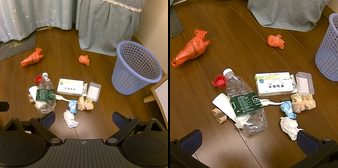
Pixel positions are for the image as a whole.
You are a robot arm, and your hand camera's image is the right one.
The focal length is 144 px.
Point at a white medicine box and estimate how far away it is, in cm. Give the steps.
Location: (274, 84)
Edges: (274, 72), (276, 95)
Span in the image = √((276 − 274)² + (95 − 72)²) = 23 px
Real span ≈ 7.8 cm
Distance from the camera = focal length × real span ÷ span in the image = 144 × 7.8 ÷ 23 = 48.8 cm
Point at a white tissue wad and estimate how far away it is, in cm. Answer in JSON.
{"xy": [289, 126], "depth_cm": 41.1}
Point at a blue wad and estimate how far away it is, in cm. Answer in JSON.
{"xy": [287, 109], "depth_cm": 44.0}
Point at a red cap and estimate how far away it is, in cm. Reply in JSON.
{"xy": [219, 80], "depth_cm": 45.3}
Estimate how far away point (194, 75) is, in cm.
46.2
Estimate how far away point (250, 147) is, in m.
0.401
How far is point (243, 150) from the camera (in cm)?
39.4
